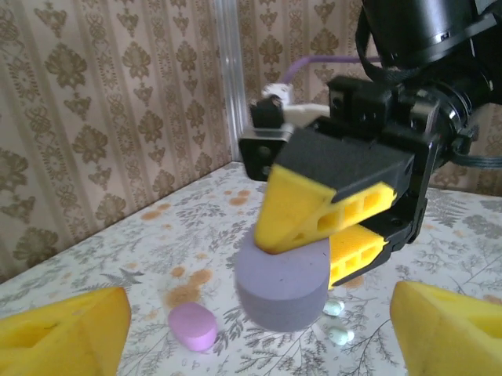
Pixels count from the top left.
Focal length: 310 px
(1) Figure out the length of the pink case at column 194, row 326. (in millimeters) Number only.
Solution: 60
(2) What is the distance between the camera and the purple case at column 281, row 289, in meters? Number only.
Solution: 0.12
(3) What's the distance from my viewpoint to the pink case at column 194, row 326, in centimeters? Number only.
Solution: 32
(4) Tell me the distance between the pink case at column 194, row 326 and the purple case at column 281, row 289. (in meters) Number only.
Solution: 0.24
